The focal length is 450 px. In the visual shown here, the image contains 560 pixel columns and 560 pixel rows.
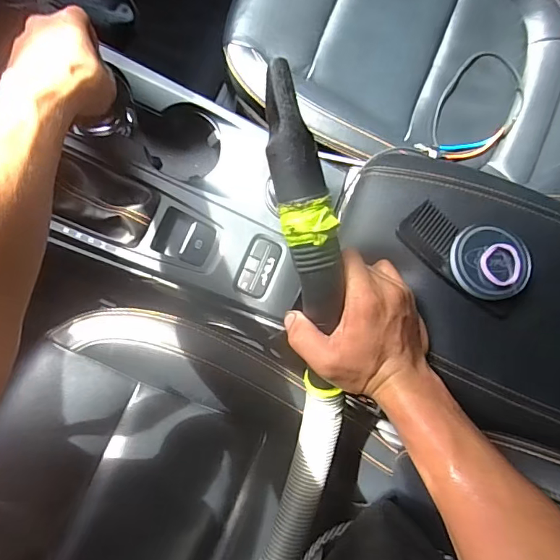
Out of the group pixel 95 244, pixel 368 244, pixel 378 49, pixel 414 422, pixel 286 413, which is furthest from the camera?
pixel 378 49

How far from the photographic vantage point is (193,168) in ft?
1.880

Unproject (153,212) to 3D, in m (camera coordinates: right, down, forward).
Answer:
(-0.136, -0.073, 0.480)

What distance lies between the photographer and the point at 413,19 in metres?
0.645

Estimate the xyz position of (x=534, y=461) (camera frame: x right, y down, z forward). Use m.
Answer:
(0.209, 0.149, 0.367)

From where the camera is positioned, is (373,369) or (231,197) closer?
(373,369)

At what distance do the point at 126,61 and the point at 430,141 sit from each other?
0.414m

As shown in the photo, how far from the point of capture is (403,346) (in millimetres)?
349

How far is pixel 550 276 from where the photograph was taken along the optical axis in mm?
406

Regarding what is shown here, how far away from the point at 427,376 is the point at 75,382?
36.0cm

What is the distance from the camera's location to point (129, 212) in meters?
0.467

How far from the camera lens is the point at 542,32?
0.707 m

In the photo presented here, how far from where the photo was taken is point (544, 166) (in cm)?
66.8

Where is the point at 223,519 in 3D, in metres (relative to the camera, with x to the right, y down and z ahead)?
(-0.069, 0.289, 0.539)

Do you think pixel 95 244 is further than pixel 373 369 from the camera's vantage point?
Yes

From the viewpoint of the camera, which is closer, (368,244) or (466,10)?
(368,244)

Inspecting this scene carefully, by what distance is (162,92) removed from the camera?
496 millimetres

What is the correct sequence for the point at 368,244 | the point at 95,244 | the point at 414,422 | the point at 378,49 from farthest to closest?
the point at 378,49
the point at 95,244
the point at 368,244
the point at 414,422

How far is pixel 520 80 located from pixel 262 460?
2.271ft

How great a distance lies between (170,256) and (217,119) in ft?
0.550

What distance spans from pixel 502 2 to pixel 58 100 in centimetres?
69.3

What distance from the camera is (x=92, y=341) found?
0.475 m

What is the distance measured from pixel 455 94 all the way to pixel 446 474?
561 mm
